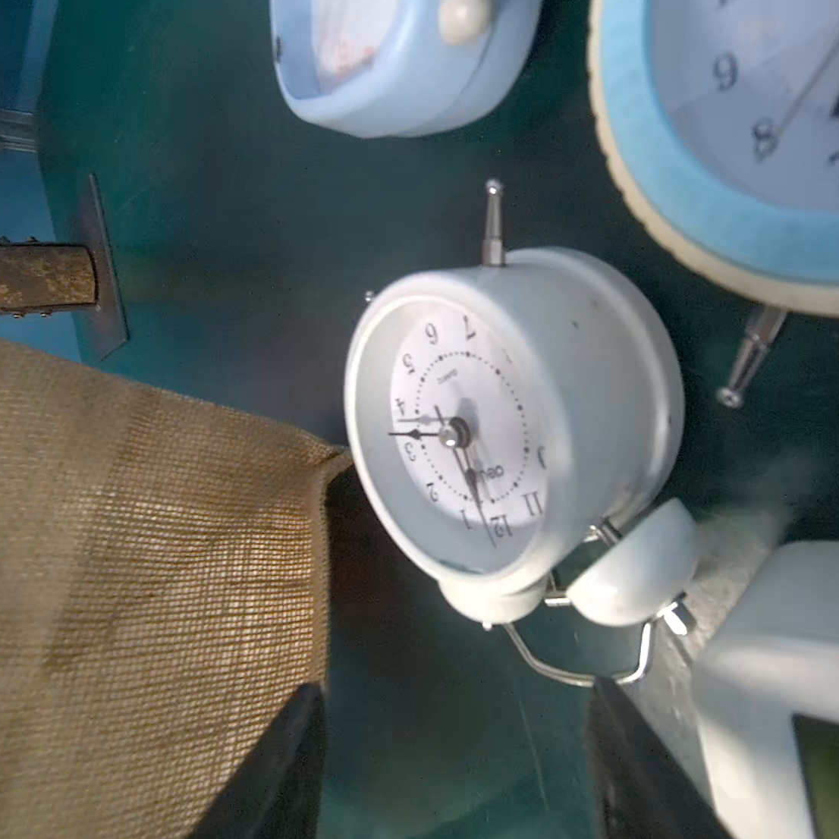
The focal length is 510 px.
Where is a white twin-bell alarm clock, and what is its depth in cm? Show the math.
Pixel: (510, 422)
Opposite edges: (385, 288), (684, 587)
Size in the image = √((684 − 385)² + (587 − 288)²) = 423 px
Physical size ≈ 9.2 cm
Depth = focal length × physical size ÷ size in the image = 510 × 9.2 ÷ 423 = 11.1 cm
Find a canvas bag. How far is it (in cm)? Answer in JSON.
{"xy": [10, 509], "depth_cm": 15.4}
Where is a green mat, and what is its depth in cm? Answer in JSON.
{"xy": [224, 194], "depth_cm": 28.5}
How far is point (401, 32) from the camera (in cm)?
12.0
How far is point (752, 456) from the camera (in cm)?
12.3
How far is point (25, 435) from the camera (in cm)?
16.1
